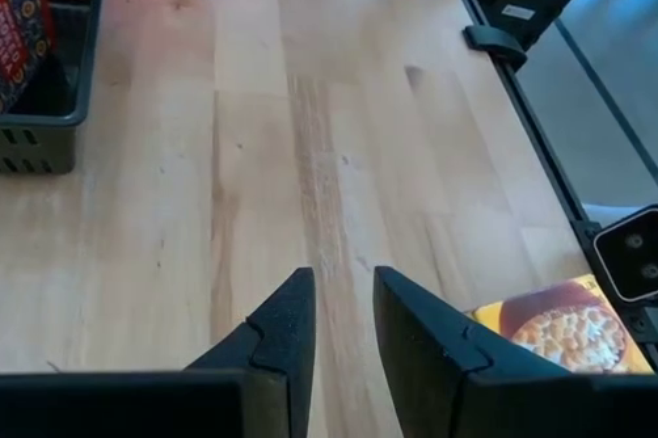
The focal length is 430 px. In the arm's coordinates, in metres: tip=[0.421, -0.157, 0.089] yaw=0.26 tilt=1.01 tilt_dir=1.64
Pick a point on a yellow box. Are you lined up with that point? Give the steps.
Yellow box: pixel (559, 320)
Going straight down, the gripper lands at: (266, 371)
Error right in the image: about 0.116 m
Error up in the image: about 0.018 m
Image right, in the arm's axes = (cos(yaw), sin(yaw)) = (cos(0.26), sin(0.26)) = (0.966, 0.257)
Image up, in the arm's axes = (-sin(yaw), cos(yaw)) = (-0.257, 0.966)
Move = error right * image right + error up * image up = 0.116 * (0.966, 0.257) + 0.018 * (-0.257, 0.966) = (0.107, 0.047) m
Target = tip + move = (0.421, -0.157) + (0.107, 0.047) = (0.528, -0.110) m
Length of the move = sqrt(0.107^2 + 0.047^2) = 0.117 m
Lined up (within 0.02 m)? 0.117 >= 0.02, so no
